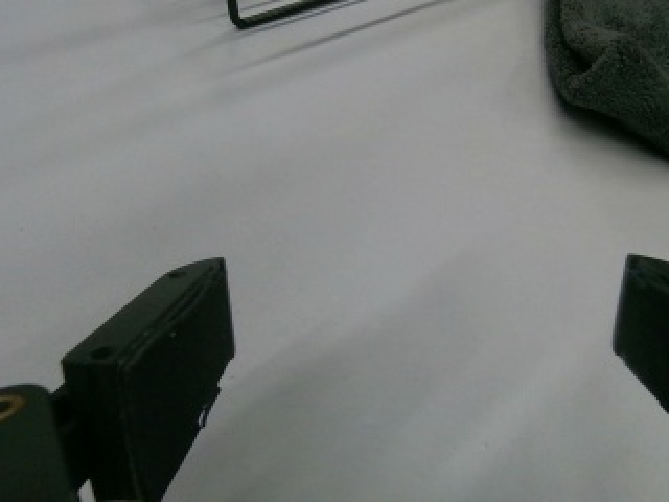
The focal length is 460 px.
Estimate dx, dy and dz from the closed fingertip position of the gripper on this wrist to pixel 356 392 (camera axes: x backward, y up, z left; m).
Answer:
(-0.018, -0.033, 0.014)

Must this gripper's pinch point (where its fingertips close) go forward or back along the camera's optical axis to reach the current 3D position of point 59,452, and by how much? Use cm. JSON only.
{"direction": "back", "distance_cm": 5.7}

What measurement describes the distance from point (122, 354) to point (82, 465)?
1.6 centimetres

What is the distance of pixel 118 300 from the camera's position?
5.58 inches

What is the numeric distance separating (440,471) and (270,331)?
0.062 meters

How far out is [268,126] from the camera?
18.6 cm

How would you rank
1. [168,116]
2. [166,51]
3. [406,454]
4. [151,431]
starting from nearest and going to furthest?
1. [151,431]
2. [406,454]
3. [168,116]
4. [166,51]

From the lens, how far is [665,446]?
12.5 cm

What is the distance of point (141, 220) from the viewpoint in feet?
0.518

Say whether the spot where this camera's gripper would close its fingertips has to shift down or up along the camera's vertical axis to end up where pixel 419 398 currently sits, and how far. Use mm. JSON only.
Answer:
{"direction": "down", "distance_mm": 35}

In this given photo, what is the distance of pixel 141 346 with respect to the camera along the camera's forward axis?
67mm

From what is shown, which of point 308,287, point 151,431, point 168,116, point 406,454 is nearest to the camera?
point 151,431

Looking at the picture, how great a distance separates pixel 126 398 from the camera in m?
0.063

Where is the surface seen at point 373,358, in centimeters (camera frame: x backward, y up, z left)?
(-13.6, -3.2, -1.2)

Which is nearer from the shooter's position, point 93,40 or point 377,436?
point 377,436

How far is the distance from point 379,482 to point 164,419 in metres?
0.069

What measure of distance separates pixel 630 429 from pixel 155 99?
8.14 inches

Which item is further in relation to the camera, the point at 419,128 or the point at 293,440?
the point at 419,128

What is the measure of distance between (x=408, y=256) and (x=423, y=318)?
0.078 feet

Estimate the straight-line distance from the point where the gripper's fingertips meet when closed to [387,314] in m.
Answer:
0.034

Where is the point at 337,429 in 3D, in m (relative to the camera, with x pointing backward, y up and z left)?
(-0.124, -0.049, -0.001)

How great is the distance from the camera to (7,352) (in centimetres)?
13.2

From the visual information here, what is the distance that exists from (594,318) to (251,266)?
0.382ft

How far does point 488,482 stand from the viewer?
11.8 centimetres

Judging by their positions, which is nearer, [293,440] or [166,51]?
[293,440]

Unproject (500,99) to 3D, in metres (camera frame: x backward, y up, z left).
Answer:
(-0.206, 0.071, -0.078)

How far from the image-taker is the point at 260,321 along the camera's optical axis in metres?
0.140
